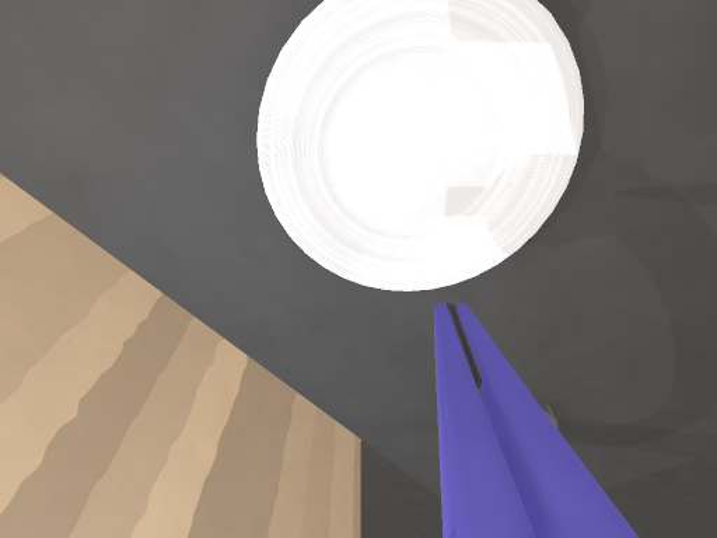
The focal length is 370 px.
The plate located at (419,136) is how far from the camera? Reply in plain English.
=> Around 25.9 cm.
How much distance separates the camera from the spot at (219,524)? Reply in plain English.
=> It's about 52.8 cm away.
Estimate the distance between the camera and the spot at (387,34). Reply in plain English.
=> Looks like 22.1 cm.
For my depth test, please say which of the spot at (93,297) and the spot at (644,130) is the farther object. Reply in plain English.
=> Probably the spot at (93,297).
